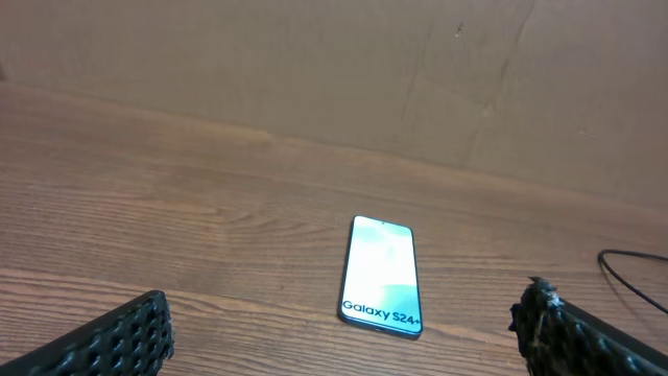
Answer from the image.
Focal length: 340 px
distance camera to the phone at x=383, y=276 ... 332 millimetres
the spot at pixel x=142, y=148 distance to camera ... 465 millimetres
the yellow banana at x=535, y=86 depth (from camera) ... no yellow banana visible
